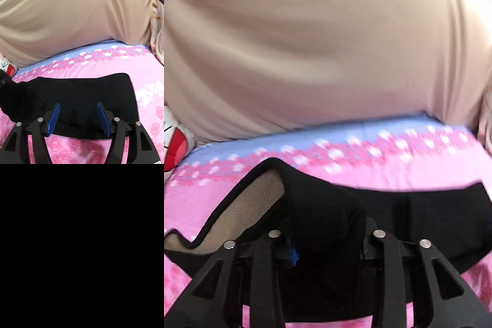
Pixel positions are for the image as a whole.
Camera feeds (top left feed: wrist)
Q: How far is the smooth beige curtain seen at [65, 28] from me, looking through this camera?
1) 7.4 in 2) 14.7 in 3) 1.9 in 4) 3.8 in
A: 2)
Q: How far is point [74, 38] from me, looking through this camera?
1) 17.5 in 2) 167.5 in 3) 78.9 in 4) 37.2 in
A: 1)
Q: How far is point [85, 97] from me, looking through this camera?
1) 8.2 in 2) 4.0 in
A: 1)
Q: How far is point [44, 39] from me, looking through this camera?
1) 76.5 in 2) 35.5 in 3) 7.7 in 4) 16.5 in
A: 4)
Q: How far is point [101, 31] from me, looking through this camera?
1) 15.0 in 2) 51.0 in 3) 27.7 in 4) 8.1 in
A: 1)
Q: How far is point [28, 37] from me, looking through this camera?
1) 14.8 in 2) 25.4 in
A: 1)
